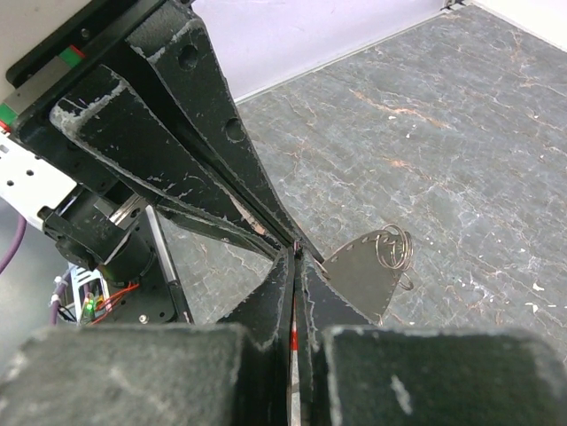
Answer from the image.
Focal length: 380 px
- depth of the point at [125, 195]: 18.4 centimeters
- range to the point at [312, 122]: 61.1 centimeters
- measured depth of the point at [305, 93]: 65.6 centimeters
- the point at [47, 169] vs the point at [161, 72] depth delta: 26.4 centimeters
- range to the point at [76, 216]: 38.0 centimeters
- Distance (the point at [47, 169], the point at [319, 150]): 34.7 centimeters
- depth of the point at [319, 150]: 57.2 centimeters
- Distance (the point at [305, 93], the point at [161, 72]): 57.2 centimeters
